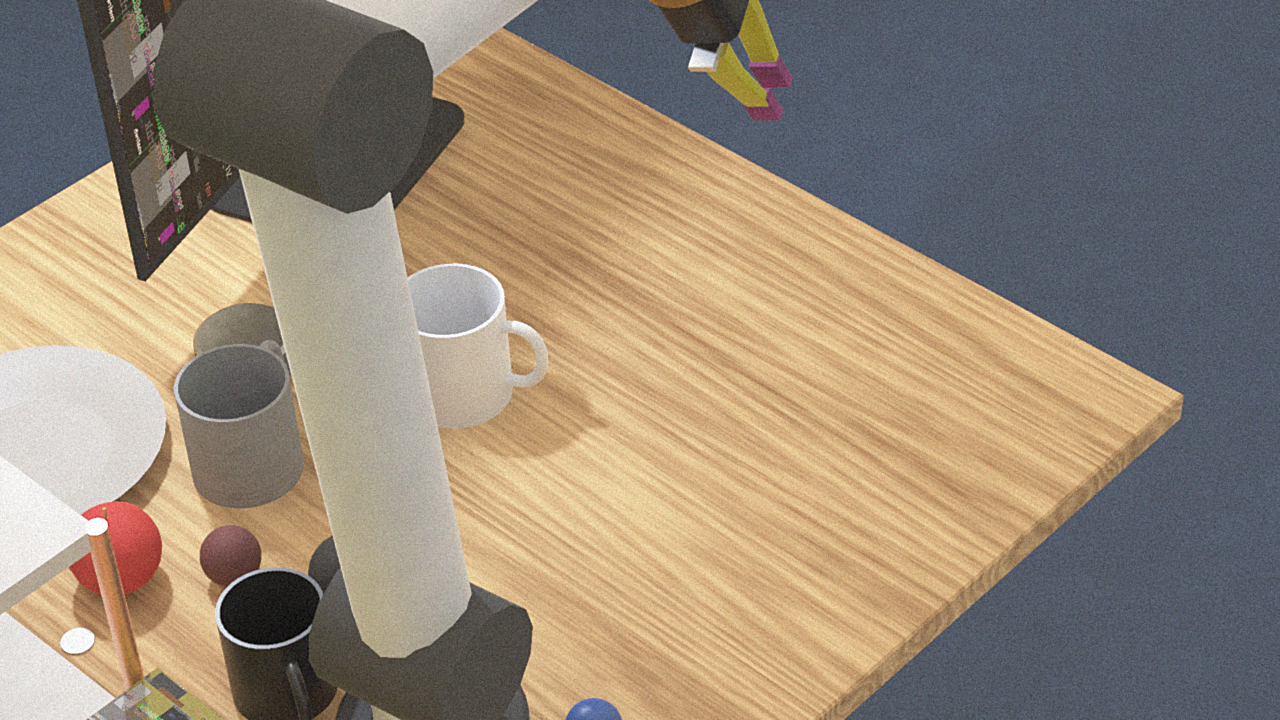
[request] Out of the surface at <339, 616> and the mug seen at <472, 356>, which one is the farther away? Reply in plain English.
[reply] It would be the mug seen at <472, 356>.
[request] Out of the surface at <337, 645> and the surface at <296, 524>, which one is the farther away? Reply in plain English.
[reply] It would be the surface at <296, 524>.
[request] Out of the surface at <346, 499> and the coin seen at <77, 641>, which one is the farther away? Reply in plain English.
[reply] It would be the coin seen at <77, 641>.
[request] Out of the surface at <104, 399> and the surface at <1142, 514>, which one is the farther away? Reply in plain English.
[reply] It would be the surface at <1142, 514>.
